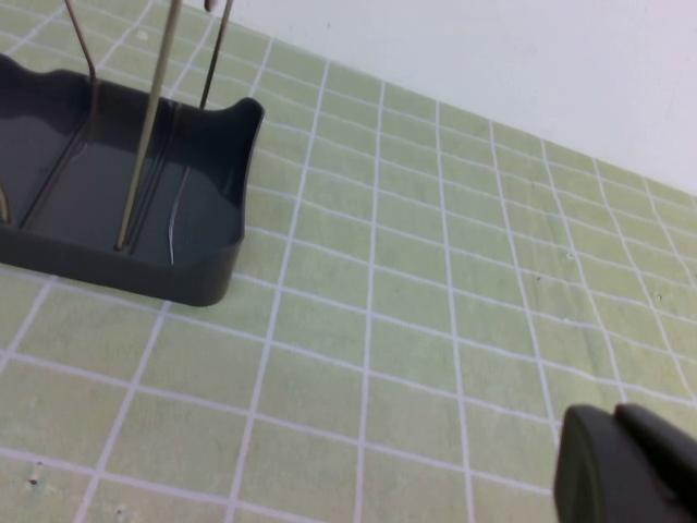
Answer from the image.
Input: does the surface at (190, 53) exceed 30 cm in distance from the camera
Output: Yes
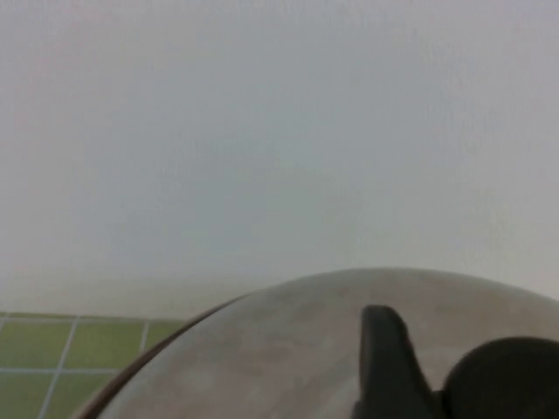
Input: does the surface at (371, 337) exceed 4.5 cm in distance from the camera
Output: Yes
